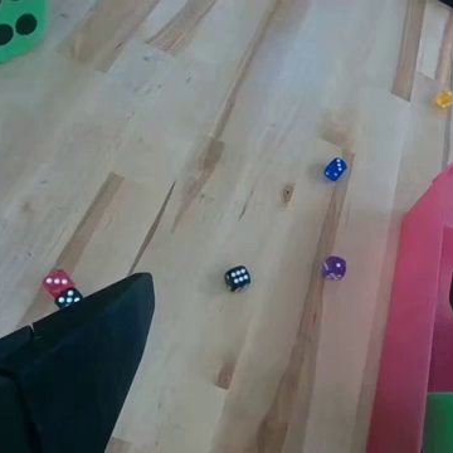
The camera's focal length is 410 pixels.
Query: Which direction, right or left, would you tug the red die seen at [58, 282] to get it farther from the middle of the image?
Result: Left.
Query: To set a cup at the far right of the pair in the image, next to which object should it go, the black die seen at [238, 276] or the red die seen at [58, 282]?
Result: The black die.
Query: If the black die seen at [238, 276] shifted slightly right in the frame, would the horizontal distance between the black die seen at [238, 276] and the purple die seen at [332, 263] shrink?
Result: Yes.
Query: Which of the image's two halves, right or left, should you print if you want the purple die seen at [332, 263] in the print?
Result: Right.
